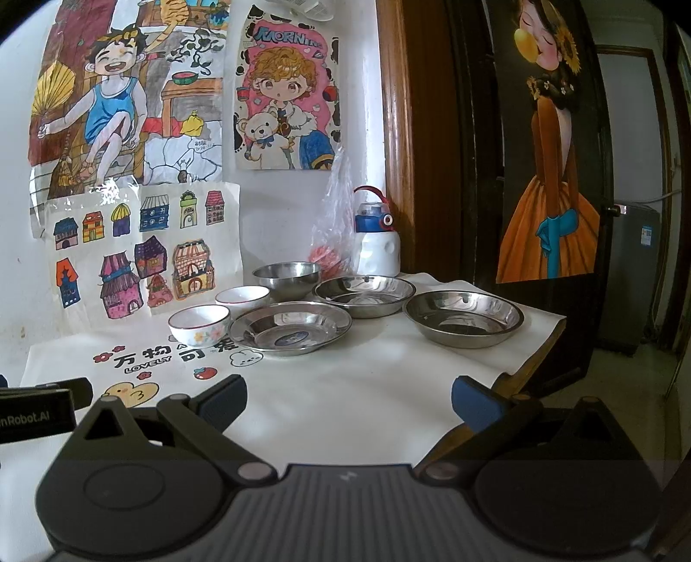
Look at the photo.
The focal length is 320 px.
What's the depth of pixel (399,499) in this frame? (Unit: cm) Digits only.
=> 4.7
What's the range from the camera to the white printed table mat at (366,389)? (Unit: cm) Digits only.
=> 30.4
